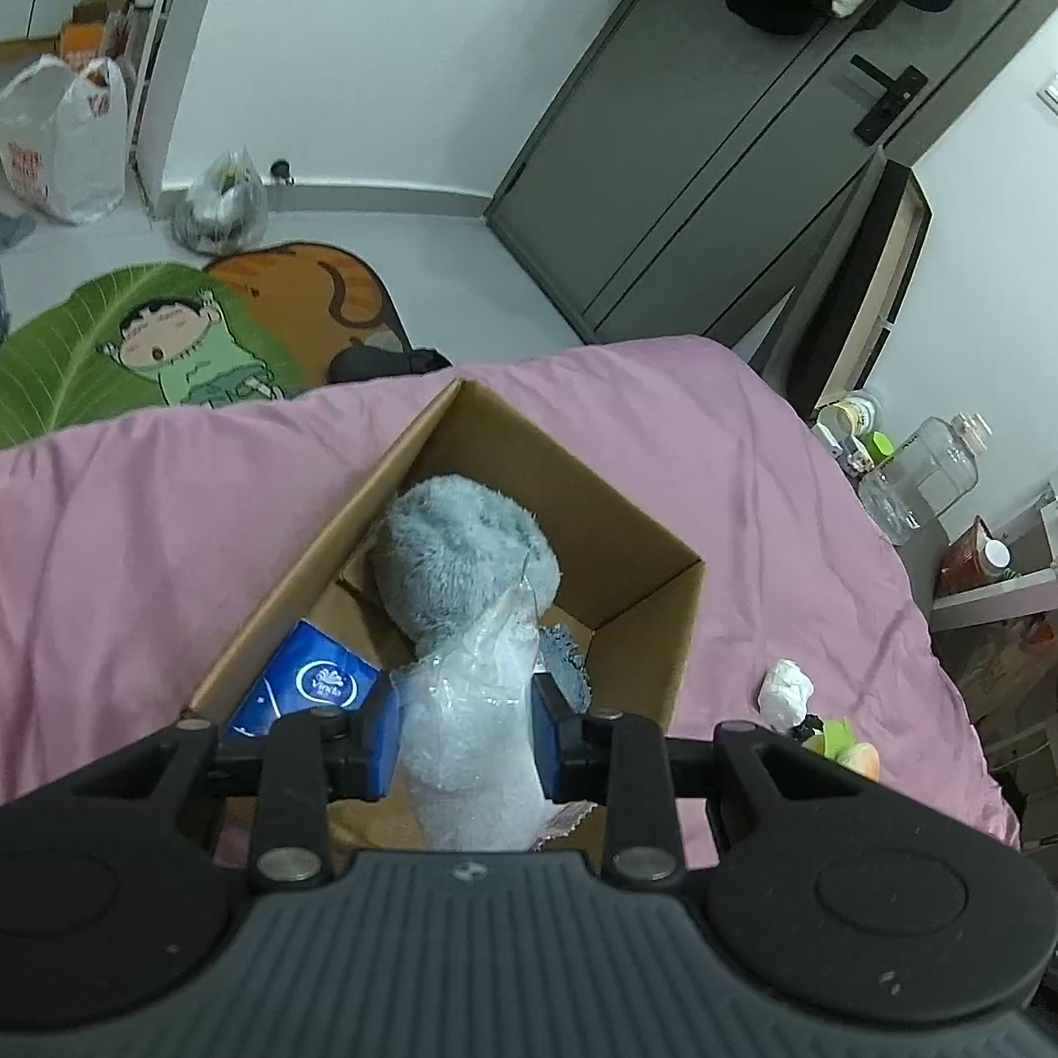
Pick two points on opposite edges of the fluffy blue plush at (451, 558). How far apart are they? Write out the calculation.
True span ≈ 8.2 cm
Edge pixels: (376, 586), (539, 526)
Span in the image = sqrt((539 - 376)^2 + (586 - 526)^2) = 174 px
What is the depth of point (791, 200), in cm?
94.3
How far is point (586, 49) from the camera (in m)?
1.101
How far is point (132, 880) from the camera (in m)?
0.051
